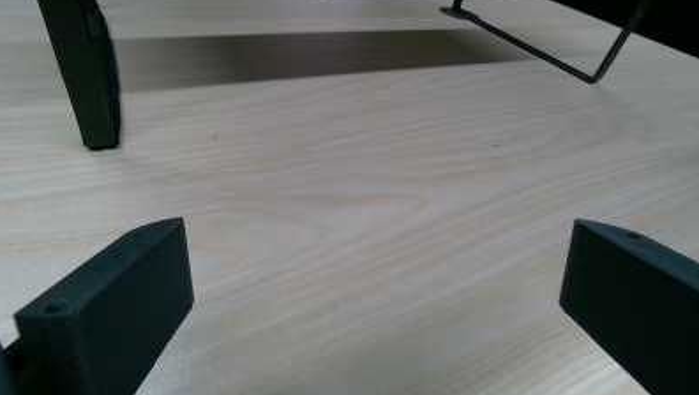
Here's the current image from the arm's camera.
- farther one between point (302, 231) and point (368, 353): point (302, 231)
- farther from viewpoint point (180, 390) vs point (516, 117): point (516, 117)
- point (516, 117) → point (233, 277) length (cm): 29.3
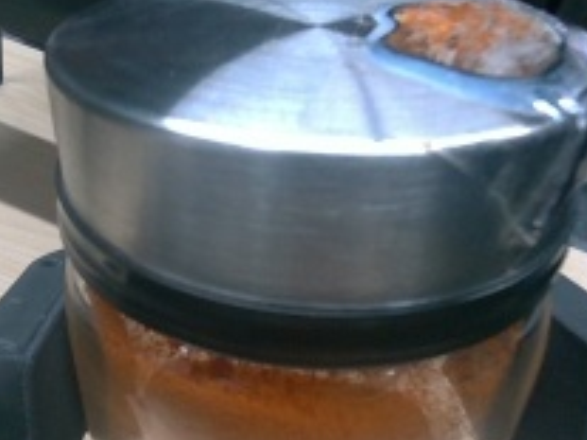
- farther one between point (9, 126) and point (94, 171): point (9, 126)
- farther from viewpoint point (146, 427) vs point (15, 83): point (15, 83)
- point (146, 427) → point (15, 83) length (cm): 50.8
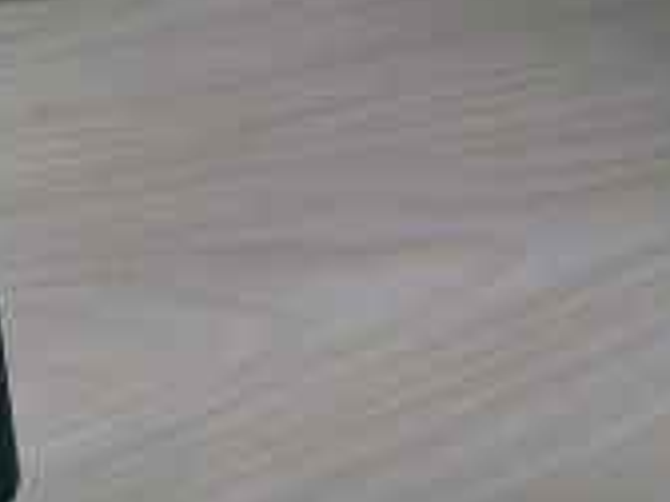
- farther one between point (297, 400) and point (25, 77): point (25, 77)
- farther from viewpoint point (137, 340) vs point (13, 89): point (13, 89)
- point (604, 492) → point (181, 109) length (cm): 17.0
